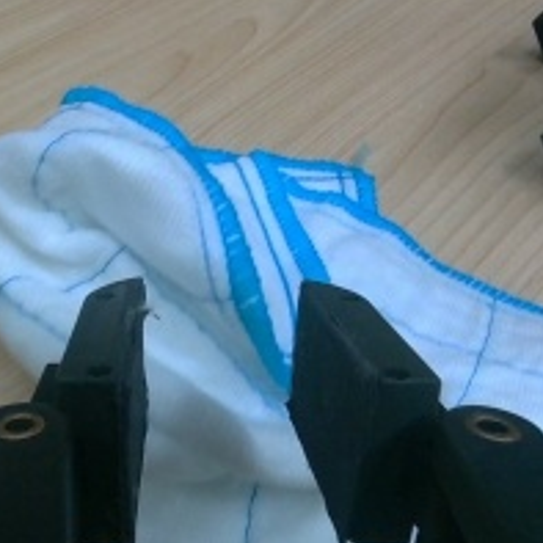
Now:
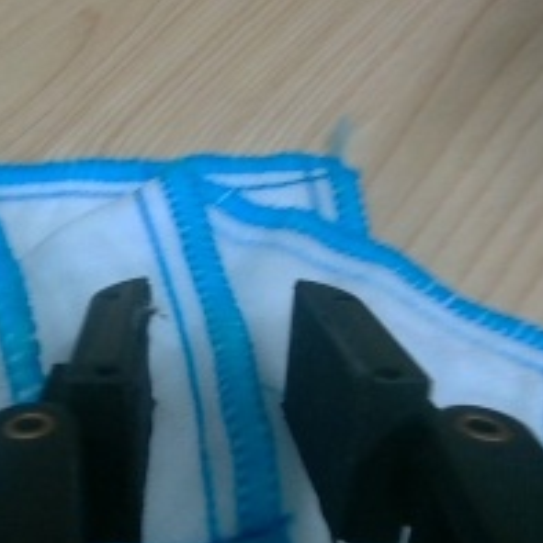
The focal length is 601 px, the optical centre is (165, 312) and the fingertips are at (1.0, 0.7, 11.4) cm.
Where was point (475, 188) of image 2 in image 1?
[448, 200]
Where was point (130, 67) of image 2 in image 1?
[214, 93]
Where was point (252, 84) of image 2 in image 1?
[300, 116]
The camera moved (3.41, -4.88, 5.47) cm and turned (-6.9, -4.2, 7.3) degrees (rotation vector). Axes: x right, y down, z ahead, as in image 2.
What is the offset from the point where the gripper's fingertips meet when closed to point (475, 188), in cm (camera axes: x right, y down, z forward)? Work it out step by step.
Same point in image 1: (448, 200)
Lens distortion: small
Without the rotation = (448, 200) rotated by (6.9, 4.2, -7.3) degrees = (492, 76)
Parallax in y = 76 - 188 = -112 px
Pixels from centre = 76 - 312 = -236 px
Depth = (focal length * move down - pixels from centre * move ahead) / parallax = (601 * (-4.88) - (-236) * 5.47) / (-112) = (-2932.88 - (-1290.92)) / (-112) = -1641.96 / (-112) = 14.7 cm
Right of the camera = (x - centre x) * depth / focal length = (475 - 165) * 14.7 / 601 = 7.6 cm
Down from the camera = (y - centre y) * depth / focal length = (188 - 312) * 14.7 / 601 = -3.0 cm
Offset = (right, down, depth) - fingertips = (7.6, -3.0, 14.7) - (1.0, 0.7, 11.4) = (6.6, -3.7, 3.3) cm
Between the fingers? no
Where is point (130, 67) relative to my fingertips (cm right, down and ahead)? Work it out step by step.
Same point in image 1: (214, 93)
Lens distortion: small
Without the rotation = (214, 93) rotated by (6.9, 4.2, -7.3) degrees = (228, -3)
Parallax in x = 228 - 130 = 98 px
Pixels from centre = 228 - 165 = 63 px
Depth = (focal length * move right - pixels from centre * move ahead) / parallax = (601 * 3.41 - 63 * 5.47) / 98 = (2049.41 - 344.61) / 98 = 1704.8 / 98 = 17.4 cm
Right of the camera = (x - centre x) * depth / focal length = (130 - 165) * 17.4 / 601 = -1.0 cm
Down from the camera = (y - centre y) * depth / focal length = (67 - 312) * 17.4 / 601 = -7.1 cm
Offset = (right, down, depth) - fingertips = (-1.0, -7.1, 17.4) - (1.0, 0.7, 11.4) = (-2.0, -7.8, 6.0) cm
Between the fingers? no
